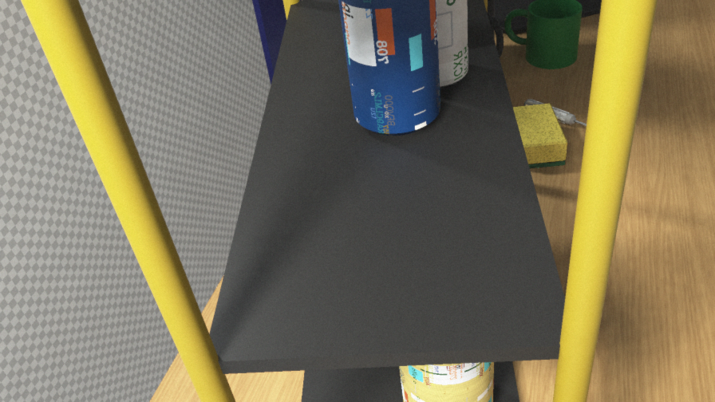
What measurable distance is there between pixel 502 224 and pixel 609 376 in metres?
0.269

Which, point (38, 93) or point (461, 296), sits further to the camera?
point (38, 93)

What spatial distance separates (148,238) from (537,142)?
0.603 meters

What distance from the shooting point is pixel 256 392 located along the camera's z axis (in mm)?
614

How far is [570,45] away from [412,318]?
28.77 inches

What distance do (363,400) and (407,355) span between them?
0.874 feet

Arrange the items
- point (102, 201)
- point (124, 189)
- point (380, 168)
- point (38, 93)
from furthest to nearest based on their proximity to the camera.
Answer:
point (102, 201) > point (38, 93) > point (380, 168) > point (124, 189)

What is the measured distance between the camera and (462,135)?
1.535ft

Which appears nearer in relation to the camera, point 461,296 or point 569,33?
point 461,296

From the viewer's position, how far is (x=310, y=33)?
0.617 meters

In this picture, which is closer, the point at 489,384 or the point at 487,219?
the point at 487,219

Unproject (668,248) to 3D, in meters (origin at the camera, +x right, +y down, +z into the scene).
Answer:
(0.316, 0.048, 0.692)

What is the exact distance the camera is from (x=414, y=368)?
0.498 m

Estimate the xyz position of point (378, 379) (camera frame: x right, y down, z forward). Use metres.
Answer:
(0.019, 0.157, 0.597)

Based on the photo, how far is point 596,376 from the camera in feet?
1.925

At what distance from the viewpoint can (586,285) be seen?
288mm

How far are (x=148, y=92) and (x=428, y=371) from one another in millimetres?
842

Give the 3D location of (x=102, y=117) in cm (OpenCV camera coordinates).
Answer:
(-9.1, -3.0, 24.1)

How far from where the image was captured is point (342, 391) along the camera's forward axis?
59.2 centimetres

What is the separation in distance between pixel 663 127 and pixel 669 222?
0.180 metres

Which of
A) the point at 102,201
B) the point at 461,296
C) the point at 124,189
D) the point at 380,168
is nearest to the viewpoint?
the point at 124,189

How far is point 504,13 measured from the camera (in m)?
1.119

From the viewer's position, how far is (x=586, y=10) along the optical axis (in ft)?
3.584
